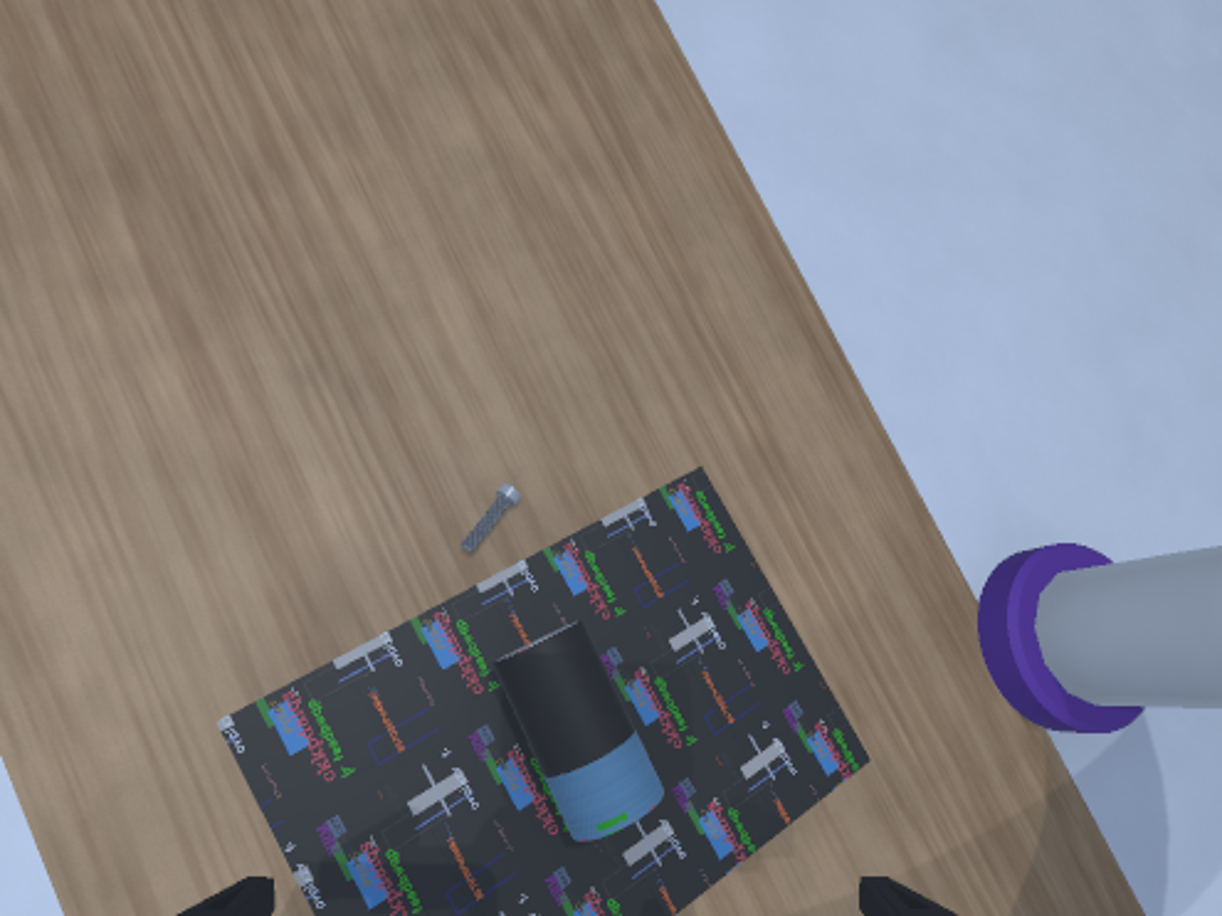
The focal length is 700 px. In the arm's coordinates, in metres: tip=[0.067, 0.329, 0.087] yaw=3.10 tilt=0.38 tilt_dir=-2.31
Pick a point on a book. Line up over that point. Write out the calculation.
Book: at (460, 791)
Where the gripper would land: (478, 795)
Error right in the image ≈ -0.006 m
Error up in the image ≈ 0.002 m
Image right, in the arm's axes = (cos(yaw), sin(yaw)) = (cos(3.10), sin(3.10)) = (-0.999, 0.042)
Image up, in the arm's axes = (-sin(yaw), cos(yaw)) = (-0.042, -0.999)
Move = error right * image right + error up * image up = -0.006 * (-0.999, 0.042) + 0.002 * (-0.042, -0.999) = (0.006, -0.002) m
Goal = tip + move = (0.067, 0.329) + (0.006, -0.002) = (0.073, 0.327) m
Distance to move = sqrt(0.006^2 + (-0.002)^2) = 0.006 m
Lined up before the move (within 0.02 m)? 0.006 < 0.02, so yes
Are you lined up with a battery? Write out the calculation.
Battery: at (578, 732)
Where the gripper would land: (478, 795)
Error right in the image ≈ 0.026 m
Error up in the image ≈ 0.022 m
Image right, in the arm's axes = (cos(yaw), sin(yaw)) = (cos(3.10), sin(3.10)) = (-0.999, 0.042)
Image up, in the arm's axes = (-sin(yaw), cos(yaw)) = (-0.042, -0.999)
Move = error right * image right + error up * image up = 0.026 * (-0.999, 0.042) + 0.022 * (-0.042, -0.999) = (-0.027, -0.021) m
Goal = tip + move = (0.067, 0.329) + (-0.027, -0.021) = (0.040, 0.308) m
Distance to move = sqrt((-0.027)^2 + (-0.021)^2) = 0.034 m
Lined up (within 0.02 m)? 0.034 >= 0.02, so no
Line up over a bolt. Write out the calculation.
Bolt: at (492, 517)
Where the gripper would land: (478, 795)
Error right in the image ≈ 0.006 m
Error up in the image ≈ 0.102 m
Image right, in the arm's axes = (cos(yaw), sin(yaw)) = (cos(3.10), sin(3.10)) = (-0.999, 0.042)
Image up, in the arm's axes = (-sin(yaw), cos(yaw)) = (-0.042, -0.999)
Move = error right * image right + error up * image up = 0.006 * (-0.999, 0.042) + 0.102 * (-0.042, -0.999) = (-0.010, -0.102) m
Goal = tip + move = (0.067, 0.329) + (-0.010, -0.102) = (0.057, 0.227) m
Distance to move = sqrt((-0.010)^2 + (-0.102)^2) = 0.102 m
Lined up before the move (within 0.02 m)? 0.102 >= 0.02, so no
